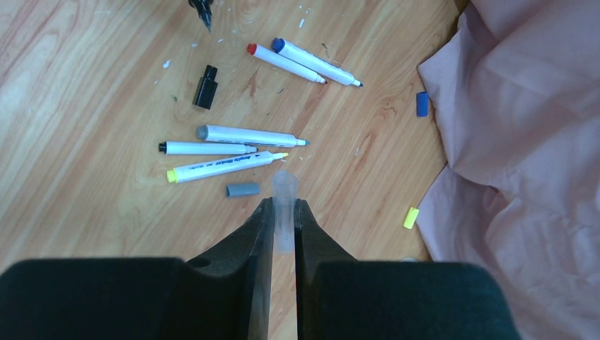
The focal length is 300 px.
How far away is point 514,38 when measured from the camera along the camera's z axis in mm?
328

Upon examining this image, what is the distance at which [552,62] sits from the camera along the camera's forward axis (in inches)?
12.40

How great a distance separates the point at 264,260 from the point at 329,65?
9.14 inches

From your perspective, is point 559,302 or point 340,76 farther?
point 559,302

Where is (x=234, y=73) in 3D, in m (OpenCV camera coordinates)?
(-0.053, -0.080, 0.256)

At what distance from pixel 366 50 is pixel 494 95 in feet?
0.59

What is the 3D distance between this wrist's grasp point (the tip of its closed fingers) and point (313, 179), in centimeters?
18.3

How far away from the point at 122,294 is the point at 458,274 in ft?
0.12

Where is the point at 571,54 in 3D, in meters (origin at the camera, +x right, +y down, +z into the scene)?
(0.269, -0.112, 0.296)

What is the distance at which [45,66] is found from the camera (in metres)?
0.19

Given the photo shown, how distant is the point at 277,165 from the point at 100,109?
0.506 ft

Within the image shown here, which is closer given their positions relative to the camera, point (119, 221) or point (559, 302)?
point (119, 221)

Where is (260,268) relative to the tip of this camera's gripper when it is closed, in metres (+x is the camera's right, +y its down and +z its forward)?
(-0.005, 0.010, -0.060)

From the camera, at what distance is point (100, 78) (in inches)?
8.23

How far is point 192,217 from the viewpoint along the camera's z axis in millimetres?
270

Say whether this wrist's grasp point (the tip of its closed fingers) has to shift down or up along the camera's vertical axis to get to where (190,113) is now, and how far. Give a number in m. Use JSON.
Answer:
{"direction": "up", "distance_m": 0.064}

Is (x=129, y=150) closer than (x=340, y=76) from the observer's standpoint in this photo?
Yes

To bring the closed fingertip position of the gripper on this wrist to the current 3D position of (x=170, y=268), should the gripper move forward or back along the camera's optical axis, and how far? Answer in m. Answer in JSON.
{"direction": "back", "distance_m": 0.111}

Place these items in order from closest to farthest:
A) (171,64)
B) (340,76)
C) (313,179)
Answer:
(171,64) → (340,76) → (313,179)

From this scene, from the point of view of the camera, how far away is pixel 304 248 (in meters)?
0.09

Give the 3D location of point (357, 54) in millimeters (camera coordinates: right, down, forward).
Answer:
(63, -119, 318)

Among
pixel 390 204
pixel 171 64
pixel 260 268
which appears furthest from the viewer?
pixel 390 204

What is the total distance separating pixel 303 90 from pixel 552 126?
0.26 metres

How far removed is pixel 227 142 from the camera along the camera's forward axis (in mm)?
267

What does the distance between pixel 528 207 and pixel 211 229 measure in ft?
1.16

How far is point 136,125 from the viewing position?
0.748 ft

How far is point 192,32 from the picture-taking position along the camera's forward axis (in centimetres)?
23.2
